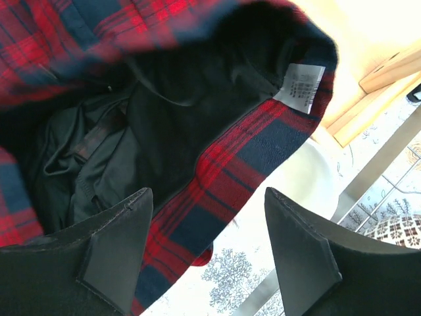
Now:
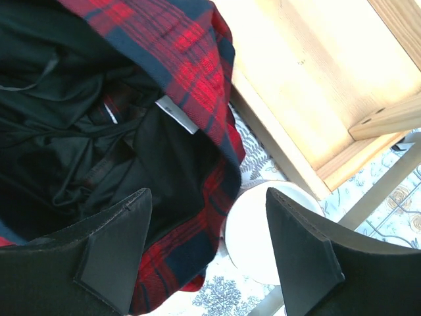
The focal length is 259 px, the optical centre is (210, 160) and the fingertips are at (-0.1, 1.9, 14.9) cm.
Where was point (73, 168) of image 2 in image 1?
[66, 140]
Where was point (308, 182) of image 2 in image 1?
[319, 141]
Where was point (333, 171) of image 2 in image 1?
[344, 125]
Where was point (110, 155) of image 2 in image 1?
[102, 123]
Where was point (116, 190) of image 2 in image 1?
[110, 160]
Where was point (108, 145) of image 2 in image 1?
[100, 113]
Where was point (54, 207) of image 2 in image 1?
[45, 176]
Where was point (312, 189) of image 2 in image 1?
[324, 149]
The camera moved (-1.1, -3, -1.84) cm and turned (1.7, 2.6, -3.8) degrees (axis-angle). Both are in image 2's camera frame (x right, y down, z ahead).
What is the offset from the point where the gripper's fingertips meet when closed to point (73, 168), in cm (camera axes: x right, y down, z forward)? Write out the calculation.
In image 1: (66, 140)
Lens distortion: small
Corrected for the turn = (66, 140) rotated by (-1.7, -2.6, 3.8) degrees = (52, 137)
Disparity in y = 137 - 168 = -31 px
Pixels from centre = 137 - 160 = -23 px
Depth = (focal length * move down - pixels from centre * move ahead) / disparity = (259 * (-3) - (-23) * (-1.84)) / (-31) = (-777 - 42.32) / (-31) = -819.32 / (-31) = 26.4 cm
Right of the camera = (x - centre x) * depth / focal length = (73 - 210) * 26.4 / 259 = -14.0 cm
Down from the camera = (y - centre y) * depth / focal length = (168 - 160) * 26.4 / 259 = 0.8 cm
From the fingertips = (right, down, depth) - fingertips = (-14.0, 0.8, 26.4) - (-0.1, 1.9, 14.9) = (-13.9, -1.1, 11.5) cm
Between the fingers? no
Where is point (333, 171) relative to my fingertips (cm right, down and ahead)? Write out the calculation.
In image 1: (344, 125)
Lens distortion: small
Corrected for the turn = (344, 125) rotated by (-1.7, -2.6, 3.8) degrees = (331, 142)
Disparity in y = 142 - 171 = -29 px
Pixels from centre = 142 - 160 = -18 px
Depth = (focal length * move down - pixels from centre * move ahead) / disparity = (259 * (-3) - (-18) * (-1.84)) / (-29) = (-777 - 33.12) / (-29) = -810.12 / (-29) = 27.9 cm
Right of the camera ~ 13.4 cm
Down from the camera ~ 1.1 cm
From the fingertips = (right, down, depth) - fingertips = (13.4, 1.1, 27.9) - (-0.1, 1.9, 14.9) = (13.5, -0.8, 13.0) cm
Between the fingers? no
